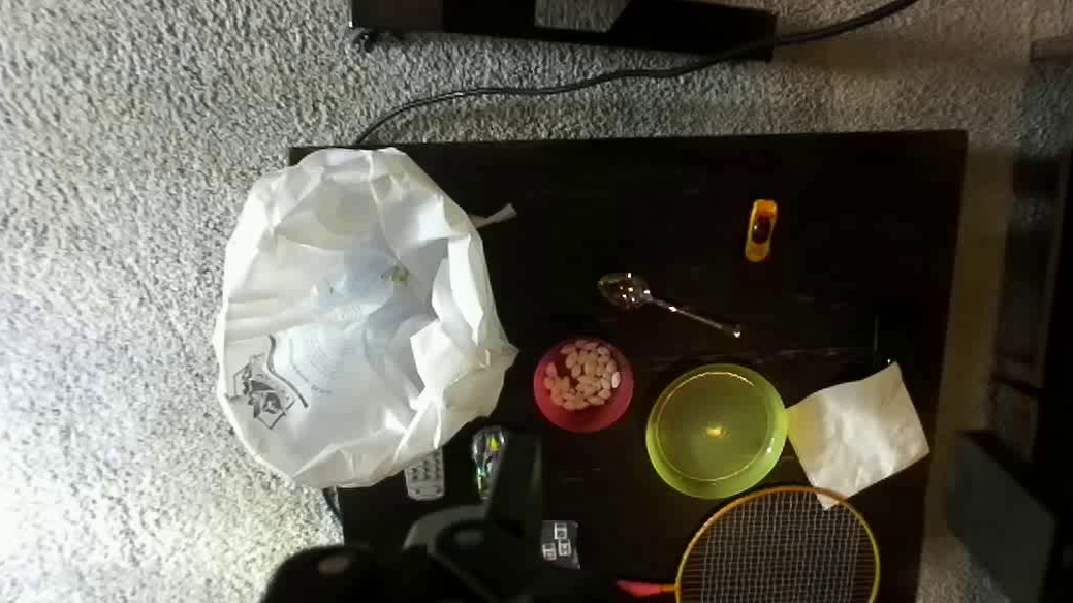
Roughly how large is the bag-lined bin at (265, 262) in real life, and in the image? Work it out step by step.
True span ≈ 32.6 cm
Opposite edges: (300, 161), (397, 471)
Span in pixels = √((397 − 300)² + (471 − 161)²) = 325 px
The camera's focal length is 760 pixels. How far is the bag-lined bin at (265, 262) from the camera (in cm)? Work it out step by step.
Depth = focal length × true span ÷ span in pixels = 760 × 32.6 ÷ 325 = 76.2 cm
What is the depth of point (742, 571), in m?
1.069
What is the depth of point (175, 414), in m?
1.346
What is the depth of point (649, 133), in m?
1.280
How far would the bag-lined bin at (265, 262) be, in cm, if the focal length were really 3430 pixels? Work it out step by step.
Depth = focal length × true span ÷ span in pixels = 3430 × 32.6 ÷ 325 = 344.1 cm
